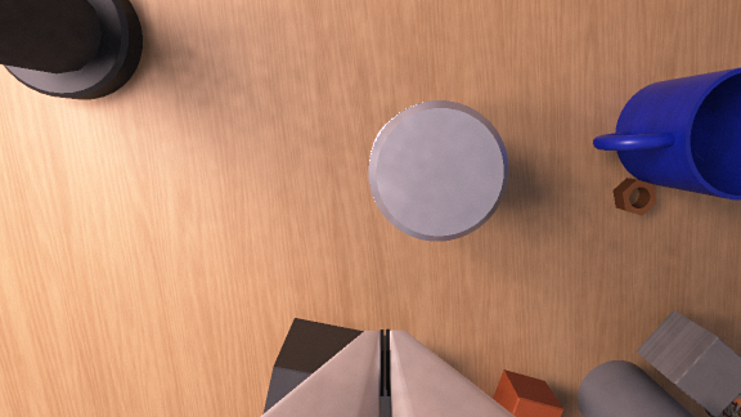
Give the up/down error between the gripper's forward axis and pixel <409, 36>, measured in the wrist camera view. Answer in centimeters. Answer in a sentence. In the tool frame, the up-or-down offset from the tool line to pixel <409, 36> is 14.9 centimeters up.
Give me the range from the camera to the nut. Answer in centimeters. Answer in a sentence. The camera's distance to the nut comes out to 32.8 centimeters.
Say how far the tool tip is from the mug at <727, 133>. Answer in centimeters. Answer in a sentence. Measured at the fingertips, my distance to the mug at <727, 133> is 32.4 centimeters.
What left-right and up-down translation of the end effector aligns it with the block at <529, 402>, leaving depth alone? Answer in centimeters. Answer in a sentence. Centering the claw on the block at <529, 402> means moving it 11.0 centimeters to the right and 12.6 centimeters down.
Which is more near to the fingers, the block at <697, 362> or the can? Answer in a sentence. Of the block at <697, 362> and the can, the one with less distance to the fingertips is the can.
